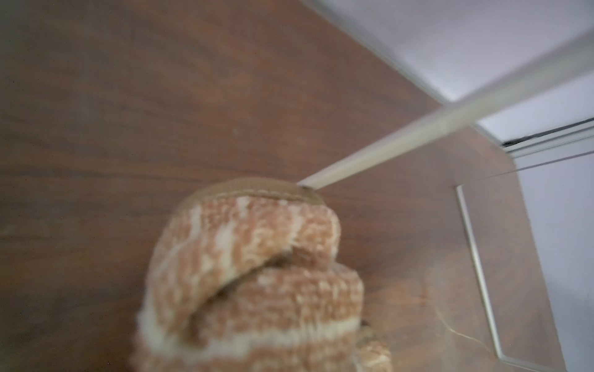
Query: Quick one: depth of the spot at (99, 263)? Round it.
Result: 9 cm.
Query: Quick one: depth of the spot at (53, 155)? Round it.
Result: 8 cm.
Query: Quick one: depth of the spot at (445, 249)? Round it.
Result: 26 cm.
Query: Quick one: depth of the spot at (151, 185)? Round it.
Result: 10 cm.
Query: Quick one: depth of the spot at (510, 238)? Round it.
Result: 40 cm.
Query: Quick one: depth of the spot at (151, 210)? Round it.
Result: 10 cm.
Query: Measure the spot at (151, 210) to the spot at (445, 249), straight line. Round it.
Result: 31 cm.
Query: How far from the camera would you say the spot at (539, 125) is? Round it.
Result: 47 cm.
